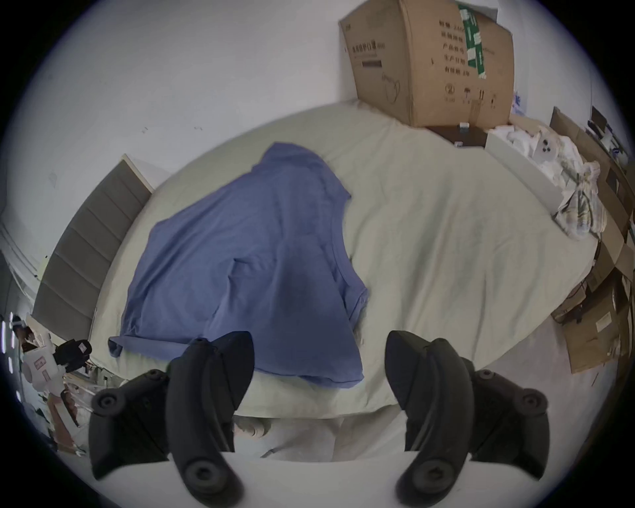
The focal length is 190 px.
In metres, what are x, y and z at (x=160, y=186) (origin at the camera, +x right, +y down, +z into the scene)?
(-1.062, -0.458, 0.922)

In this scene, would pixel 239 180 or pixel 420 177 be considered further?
pixel 239 180

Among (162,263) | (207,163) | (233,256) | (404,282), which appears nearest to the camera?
(404,282)

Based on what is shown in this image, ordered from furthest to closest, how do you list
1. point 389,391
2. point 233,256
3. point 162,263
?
point 162,263
point 233,256
point 389,391

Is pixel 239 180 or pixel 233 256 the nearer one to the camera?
pixel 233 256

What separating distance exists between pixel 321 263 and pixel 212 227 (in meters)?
0.285

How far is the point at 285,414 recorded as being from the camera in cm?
16.8

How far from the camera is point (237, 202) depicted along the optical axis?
415 millimetres

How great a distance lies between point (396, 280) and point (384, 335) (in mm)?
72

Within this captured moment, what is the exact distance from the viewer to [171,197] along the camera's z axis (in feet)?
2.141

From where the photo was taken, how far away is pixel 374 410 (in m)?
0.154

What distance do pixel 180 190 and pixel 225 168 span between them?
0.273 meters

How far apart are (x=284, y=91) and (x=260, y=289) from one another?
3.418 feet

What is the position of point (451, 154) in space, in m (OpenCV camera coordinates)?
(0.333, -0.247, 0.346)

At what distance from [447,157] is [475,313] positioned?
371 mm

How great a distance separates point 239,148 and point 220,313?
743 millimetres

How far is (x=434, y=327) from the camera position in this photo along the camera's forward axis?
0.181 m

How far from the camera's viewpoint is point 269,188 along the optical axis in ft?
1.349

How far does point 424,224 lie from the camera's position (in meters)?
0.260

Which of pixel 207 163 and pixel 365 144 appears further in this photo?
pixel 207 163

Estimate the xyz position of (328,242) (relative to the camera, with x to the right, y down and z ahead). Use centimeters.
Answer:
(1.6, -1.7, 28.4)

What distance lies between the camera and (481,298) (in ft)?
0.581

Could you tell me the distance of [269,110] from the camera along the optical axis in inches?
32.19
